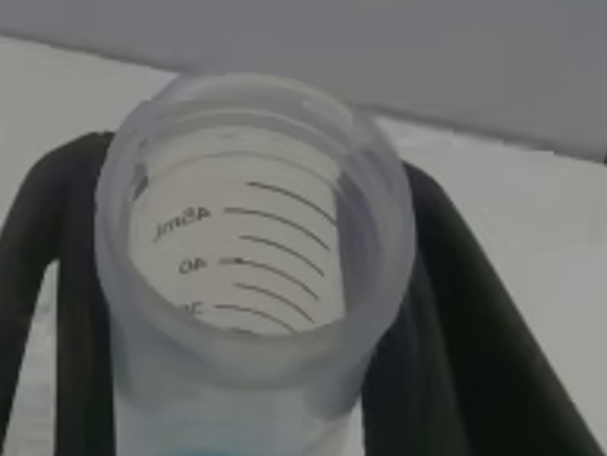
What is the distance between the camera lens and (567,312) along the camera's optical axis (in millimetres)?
371

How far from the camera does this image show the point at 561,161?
1.390ft

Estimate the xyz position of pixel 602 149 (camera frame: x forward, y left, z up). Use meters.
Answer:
(0.424, -0.115, 0.031)

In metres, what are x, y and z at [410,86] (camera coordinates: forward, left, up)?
(0.420, -0.041, 0.056)

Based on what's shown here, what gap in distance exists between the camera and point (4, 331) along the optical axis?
9.4 cm

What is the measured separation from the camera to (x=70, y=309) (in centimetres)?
10.0

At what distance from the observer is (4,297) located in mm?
98

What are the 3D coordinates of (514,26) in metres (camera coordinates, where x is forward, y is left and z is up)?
(0.391, -0.075, 0.074)

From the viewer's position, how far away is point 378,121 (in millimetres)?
431

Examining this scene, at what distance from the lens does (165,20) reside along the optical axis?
0.418m

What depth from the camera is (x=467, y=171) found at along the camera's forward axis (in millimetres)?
414

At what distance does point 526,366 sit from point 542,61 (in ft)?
1.056

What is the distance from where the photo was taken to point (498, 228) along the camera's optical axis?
1.297ft
